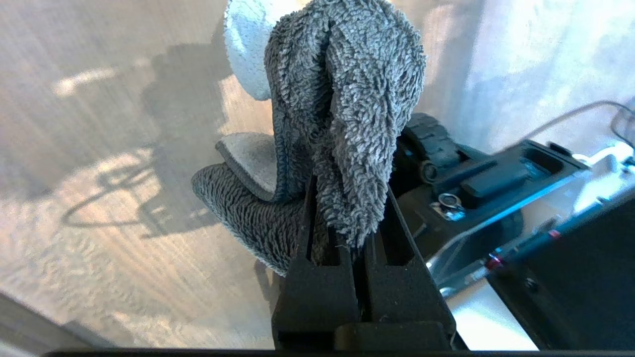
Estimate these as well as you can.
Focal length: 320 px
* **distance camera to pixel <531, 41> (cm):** 59
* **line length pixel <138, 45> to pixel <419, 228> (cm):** 34
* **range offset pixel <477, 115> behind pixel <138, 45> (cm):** 34
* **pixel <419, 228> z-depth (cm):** 34
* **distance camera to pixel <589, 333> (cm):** 25
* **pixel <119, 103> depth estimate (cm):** 34
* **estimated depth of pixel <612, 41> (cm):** 72
